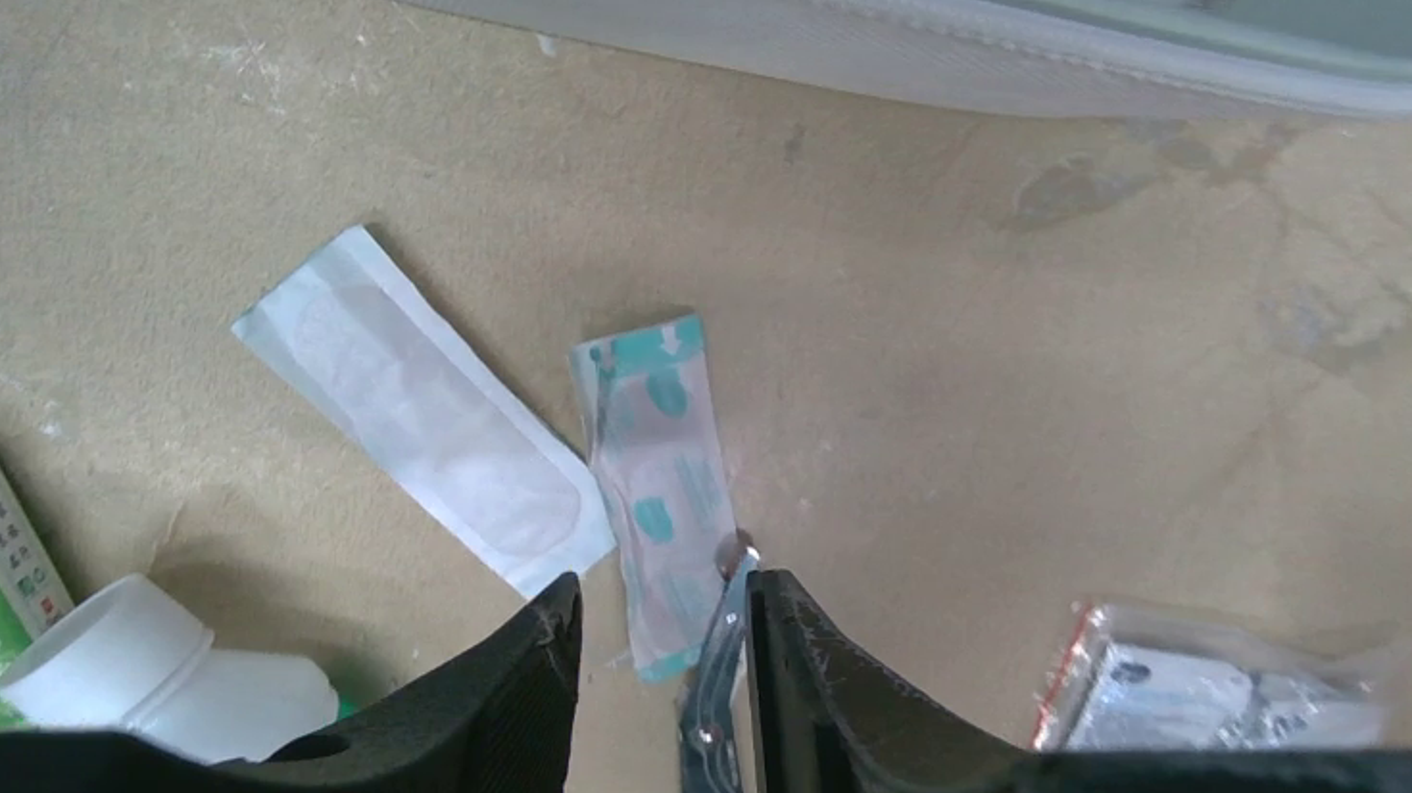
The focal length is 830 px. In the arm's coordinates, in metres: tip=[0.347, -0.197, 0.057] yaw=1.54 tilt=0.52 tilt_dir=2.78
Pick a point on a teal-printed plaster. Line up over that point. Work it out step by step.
Teal-printed plaster: pixel (659, 480)
Spot straight below the gripper: (653, 497)
Error right in the picture ≈ 0.002 m
Error up in the picture ≈ 0.004 m
Picture right, in the arm's axes = (cos(yaw), sin(yaw)) = (cos(1.54), sin(1.54)) = (0.031, 1.000)
Picture up, in the arm's axes = (-sin(yaw), cos(yaw)) = (-1.000, 0.031)
Move = error right × picture right + error up × picture up = 0.002 × (0.031, 1.000) + 0.004 × (-1.000, 0.031) = (-0.004, 0.002) m
New position = tip + move = (0.347, -0.197) + (-0.004, 0.002) = (0.343, -0.195) m
Distance to move = √((-0.004)² + 0.002²) = 0.004 m
Lined up before the move (within 0.02 m)? 0.004 < 0.02, so yes
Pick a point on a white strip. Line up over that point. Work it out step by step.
White strip: pixel (423, 423)
Spot straight below the gripper: (653, 497)
Error right in the picture ≈ -0.048 m
Error up in the picture ≈ 0.021 m
Picture right, in the arm's axes = (cos(yaw), sin(yaw)) = (cos(1.54), sin(1.54)) = (0.031, 1.000)
Picture up, in the arm's axes = (-sin(yaw), cos(yaw)) = (-1.000, 0.031)
Move = error right × picture right + error up × picture up = -0.048 × (0.031, 1.000) + 0.021 × (-1.000, 0.031) = (-0.022, -0.047) m
New position = tip + move = (0.347, -0.197) + (-0.022, -0.047) = (0.325, -0.244) m
Distance to move = √((-0.022)² + (-0.047)²) = 0.052 m
Lined up before the move (within 0.02 m)? 0.052 ≥ 0.02, so no
